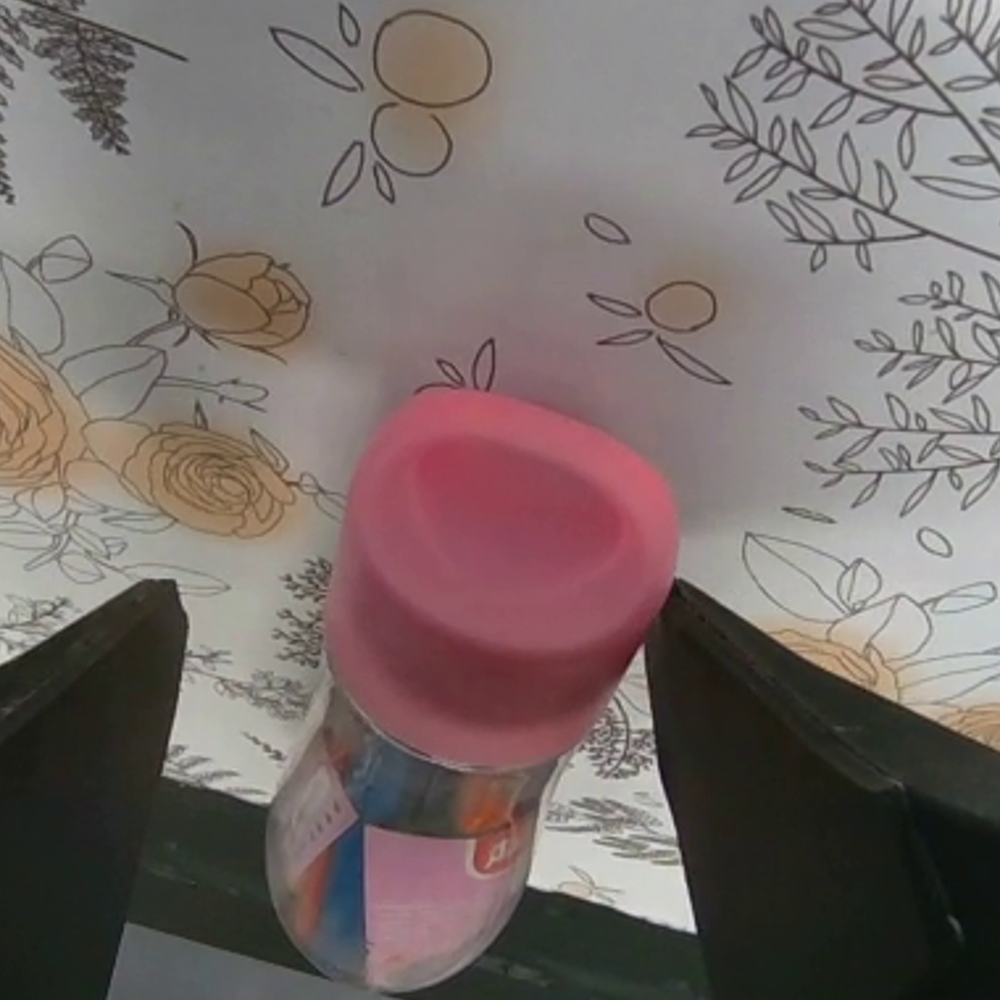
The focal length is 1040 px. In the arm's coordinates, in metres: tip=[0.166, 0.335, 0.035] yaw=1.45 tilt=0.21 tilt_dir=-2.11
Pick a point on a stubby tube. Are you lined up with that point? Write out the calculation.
Stubby tube: pixel (488, 567)
Spot straight below the gripper: (412, 604)
Gap right in the picture ≈ 0.011 m
Gap up in the picture ≈ 0.025 m
Picture right, in the arm's axes = (cos(yaw), sin(yaw)) = (cos(1.45), sin(1.45)) = (0.121, 0.993)
Picture up, in the arm's axes = (-sin(yaw), cos(yaw)) = (-0.993, 0.121)
Move = gap right × picture right + gap up × picture up = 0.011 × (0.121, 0.993) + 0.025 × (-0.993, 0.121) = (-0.023, 0.014) m
Goal = tip + move = (0.166, 0.335) + (-0.023, 0.014) = (0.143, 0.349) m
Length of the move = √((-0.023)² + 0.014²) = 0.027 m
Lined up (within 0.02 m)? 0.027 ≥ 0.02, so no
